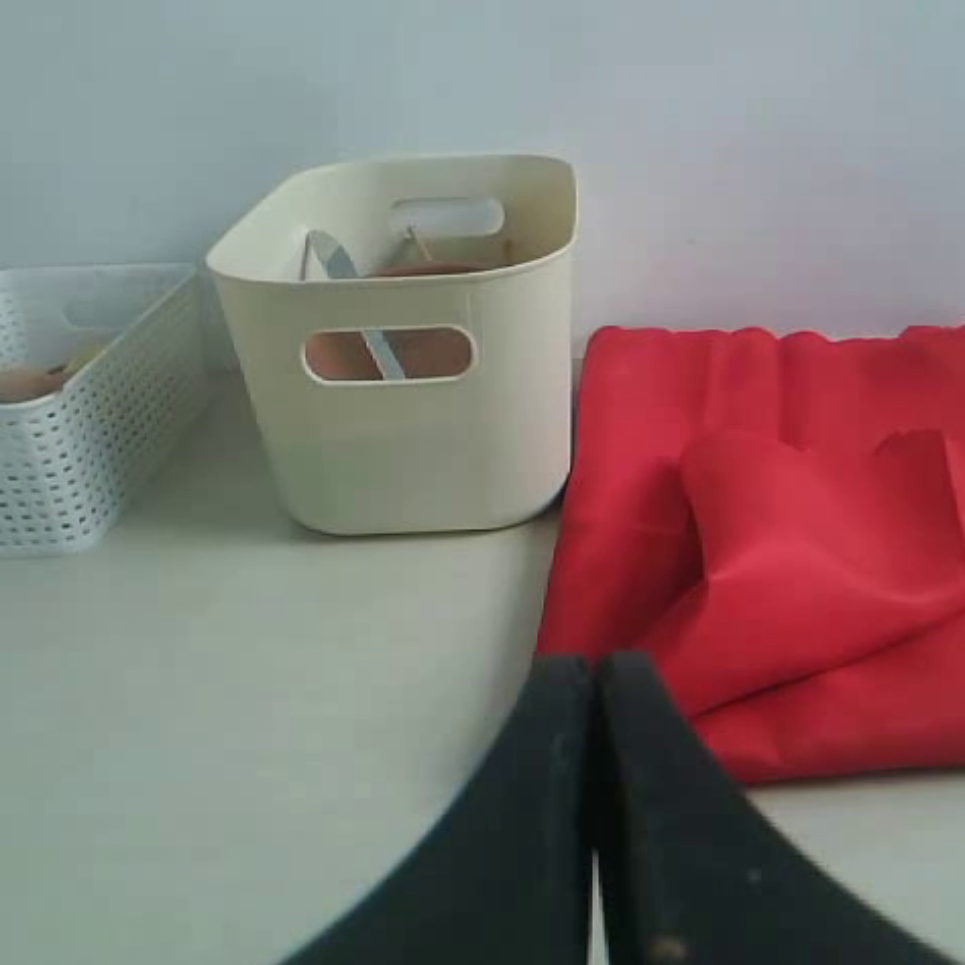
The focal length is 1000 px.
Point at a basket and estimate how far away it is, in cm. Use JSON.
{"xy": [467, 448], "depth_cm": 48.8}
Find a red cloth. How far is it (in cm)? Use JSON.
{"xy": [923, 548], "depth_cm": 43.8}
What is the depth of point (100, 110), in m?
0.641
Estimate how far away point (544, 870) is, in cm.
7.4
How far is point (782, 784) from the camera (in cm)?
36.4
